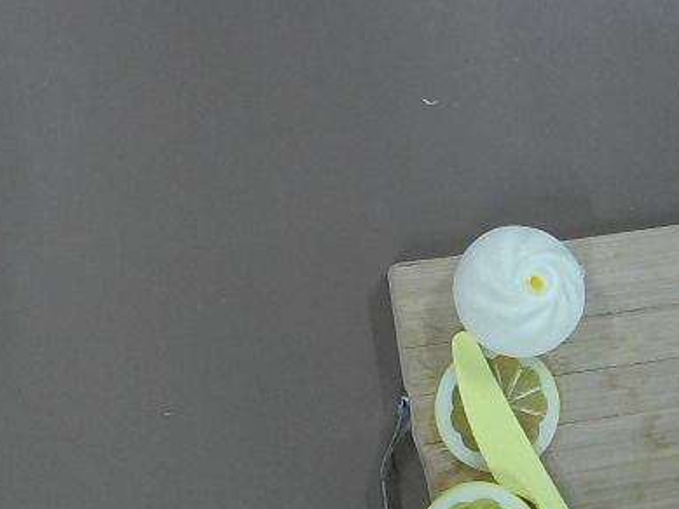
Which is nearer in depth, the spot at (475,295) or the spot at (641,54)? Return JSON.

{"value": "spot at (475,295)"}

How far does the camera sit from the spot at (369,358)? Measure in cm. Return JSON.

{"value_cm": 39.4}

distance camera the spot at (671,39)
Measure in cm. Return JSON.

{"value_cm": 42.9}

